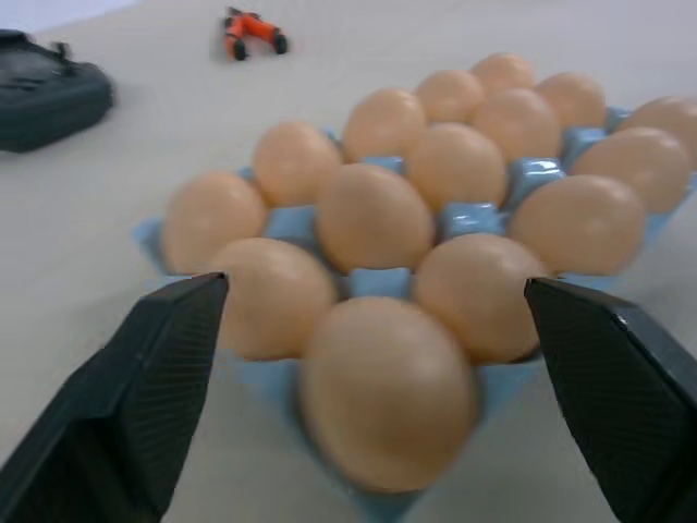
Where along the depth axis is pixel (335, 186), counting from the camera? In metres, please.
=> 0.142
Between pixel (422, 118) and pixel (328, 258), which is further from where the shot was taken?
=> pixel (422, 118)
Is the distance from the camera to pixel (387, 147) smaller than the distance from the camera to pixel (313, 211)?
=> No
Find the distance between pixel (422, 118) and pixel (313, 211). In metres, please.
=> 0.068
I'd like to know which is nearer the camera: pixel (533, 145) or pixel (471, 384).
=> pixel (471, 384)
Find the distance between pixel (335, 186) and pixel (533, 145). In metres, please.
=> 0.090
